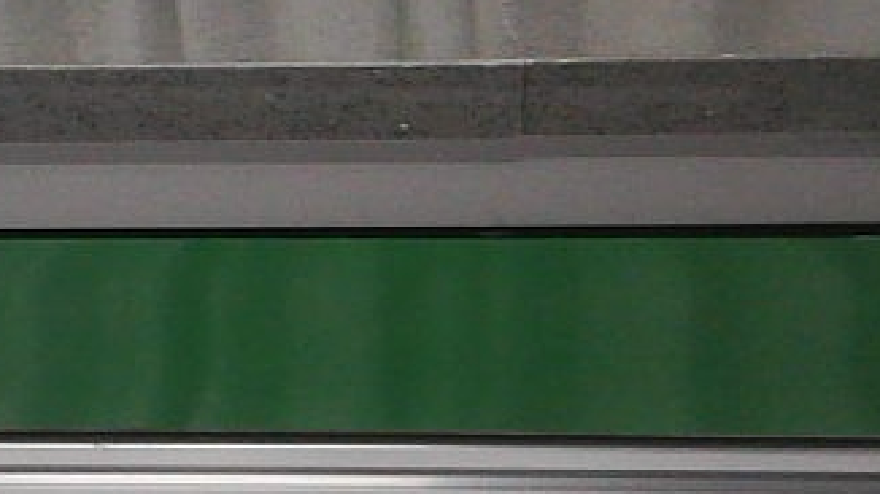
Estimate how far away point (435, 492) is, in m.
0.36
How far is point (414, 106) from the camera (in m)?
0.65
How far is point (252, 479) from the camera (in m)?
0.36
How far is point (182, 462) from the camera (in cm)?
36.6
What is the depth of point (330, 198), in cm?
69.3
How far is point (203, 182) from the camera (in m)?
0.69
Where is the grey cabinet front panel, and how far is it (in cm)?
(587, 184), 67.9 cm
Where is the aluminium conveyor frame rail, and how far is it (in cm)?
(516, 479), 36.0 cm
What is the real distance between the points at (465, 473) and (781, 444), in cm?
8.4
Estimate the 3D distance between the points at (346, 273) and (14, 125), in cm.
27.2
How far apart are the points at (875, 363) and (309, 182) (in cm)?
35.8
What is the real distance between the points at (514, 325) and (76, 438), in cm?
14.3
